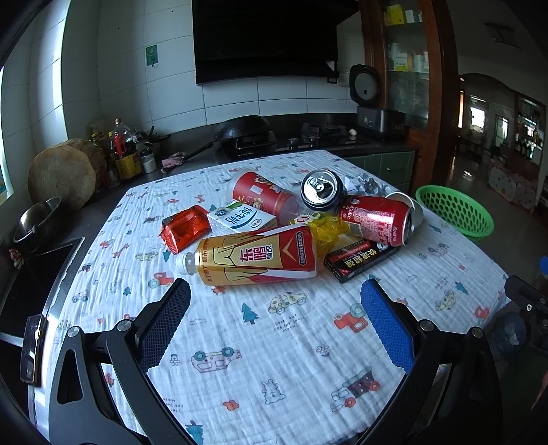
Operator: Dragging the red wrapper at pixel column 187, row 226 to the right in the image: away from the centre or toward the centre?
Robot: toward the centre
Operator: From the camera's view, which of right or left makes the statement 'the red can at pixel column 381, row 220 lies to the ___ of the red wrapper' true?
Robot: right
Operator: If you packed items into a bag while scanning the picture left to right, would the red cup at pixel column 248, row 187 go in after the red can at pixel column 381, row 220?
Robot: no
